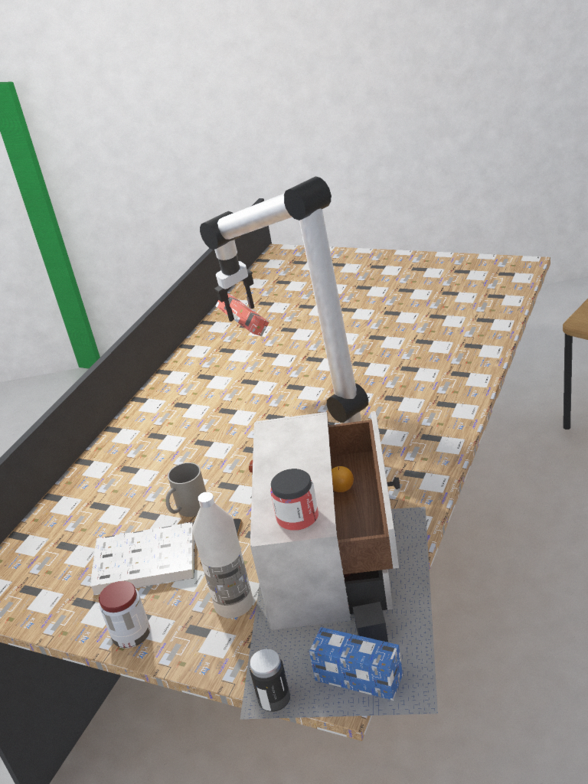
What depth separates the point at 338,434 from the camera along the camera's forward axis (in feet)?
7.17

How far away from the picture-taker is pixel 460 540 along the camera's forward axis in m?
3.18

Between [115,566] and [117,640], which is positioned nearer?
[117,640]

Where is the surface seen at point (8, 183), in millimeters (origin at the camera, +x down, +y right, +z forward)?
(-901, -1232, 4000)

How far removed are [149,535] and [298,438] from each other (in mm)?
451

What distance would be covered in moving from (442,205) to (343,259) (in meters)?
1.09

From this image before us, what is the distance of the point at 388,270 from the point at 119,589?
5.522 feet

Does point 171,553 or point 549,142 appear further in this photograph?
point 549,142

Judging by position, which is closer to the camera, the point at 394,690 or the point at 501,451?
the point at 394,690

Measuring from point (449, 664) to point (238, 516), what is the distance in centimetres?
92.1

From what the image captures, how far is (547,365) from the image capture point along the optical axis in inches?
155.95

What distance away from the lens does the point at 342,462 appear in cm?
219.7

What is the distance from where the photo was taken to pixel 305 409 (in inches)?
103.28

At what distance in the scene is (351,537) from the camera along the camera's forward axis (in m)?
1.98

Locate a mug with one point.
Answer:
[185,488]

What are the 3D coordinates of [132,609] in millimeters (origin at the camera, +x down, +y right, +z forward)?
(456, -337, 1938)

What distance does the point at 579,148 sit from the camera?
4.16m

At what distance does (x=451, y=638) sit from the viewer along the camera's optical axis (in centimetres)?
284.3
